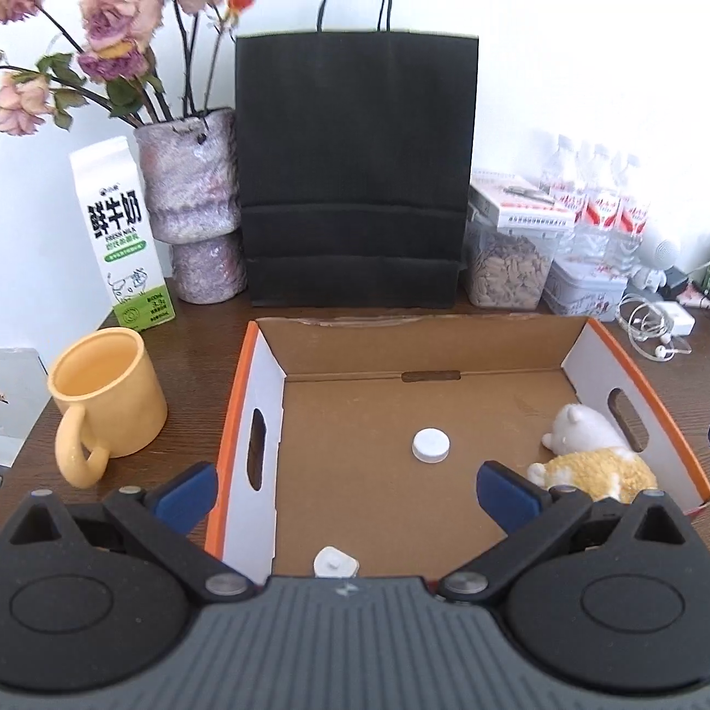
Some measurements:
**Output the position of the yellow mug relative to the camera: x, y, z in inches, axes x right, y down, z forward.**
-7.4, 1.0, 10.8

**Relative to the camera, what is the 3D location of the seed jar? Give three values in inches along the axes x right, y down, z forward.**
7.7, -4.5, 18.0

